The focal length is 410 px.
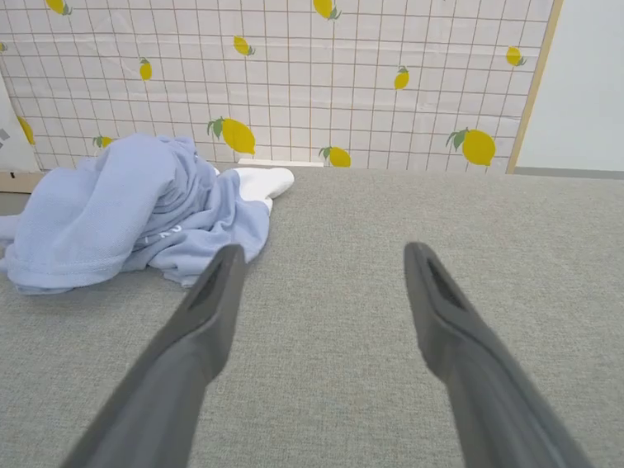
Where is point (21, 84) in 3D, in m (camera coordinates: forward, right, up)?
(0.951, -0.714, 0.368)

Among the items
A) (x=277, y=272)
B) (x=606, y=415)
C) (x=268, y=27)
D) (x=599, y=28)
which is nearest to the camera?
(x=606, y=415)

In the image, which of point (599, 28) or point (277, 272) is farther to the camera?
point (599, 28)

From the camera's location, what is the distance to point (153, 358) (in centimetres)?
7.3

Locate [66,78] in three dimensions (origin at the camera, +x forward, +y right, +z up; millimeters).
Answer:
(936, -589, 373)

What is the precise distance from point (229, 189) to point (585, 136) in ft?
3.762

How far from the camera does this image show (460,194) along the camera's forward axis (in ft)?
1.409

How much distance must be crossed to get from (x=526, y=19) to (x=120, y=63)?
889mm

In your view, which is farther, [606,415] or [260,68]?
[260,68]

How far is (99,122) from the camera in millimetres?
997

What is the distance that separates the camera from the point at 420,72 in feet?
2.883

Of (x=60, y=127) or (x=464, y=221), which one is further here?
(x=60, y=127)

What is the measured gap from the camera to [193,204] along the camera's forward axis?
1.055 feet

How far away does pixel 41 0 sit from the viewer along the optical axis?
2.754 feet

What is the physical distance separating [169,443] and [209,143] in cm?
100.6

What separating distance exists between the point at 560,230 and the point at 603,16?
2.960 feet

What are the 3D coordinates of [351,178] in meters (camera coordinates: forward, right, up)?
(0.462, 0.045, 0.065)

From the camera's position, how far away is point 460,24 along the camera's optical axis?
820 millimetres

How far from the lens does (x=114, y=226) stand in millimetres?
262

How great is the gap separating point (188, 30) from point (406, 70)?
0.484 meters

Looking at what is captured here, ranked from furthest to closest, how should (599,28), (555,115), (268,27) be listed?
1. (555,115)
2. (599,28)
3. (268,27)

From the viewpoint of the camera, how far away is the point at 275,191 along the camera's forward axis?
394 mm

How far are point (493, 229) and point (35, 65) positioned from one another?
3.505 ft
